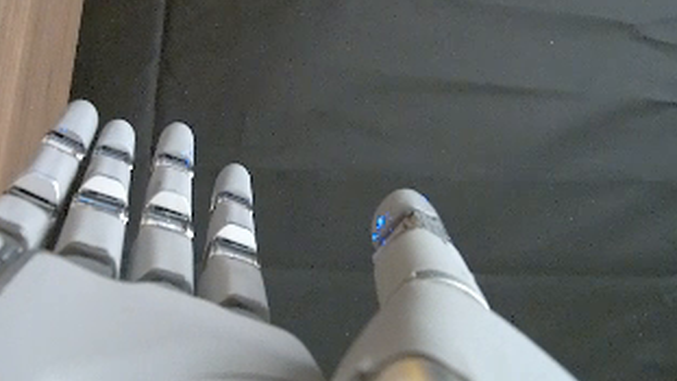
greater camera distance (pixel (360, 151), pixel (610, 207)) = pixel (610, 207)
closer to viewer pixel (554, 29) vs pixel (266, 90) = pixel (266, 90)
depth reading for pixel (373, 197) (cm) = 56.1
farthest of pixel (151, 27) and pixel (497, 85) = pixel (497, 85)
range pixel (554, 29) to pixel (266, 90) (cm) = 35.4
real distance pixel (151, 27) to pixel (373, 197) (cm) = 29.5
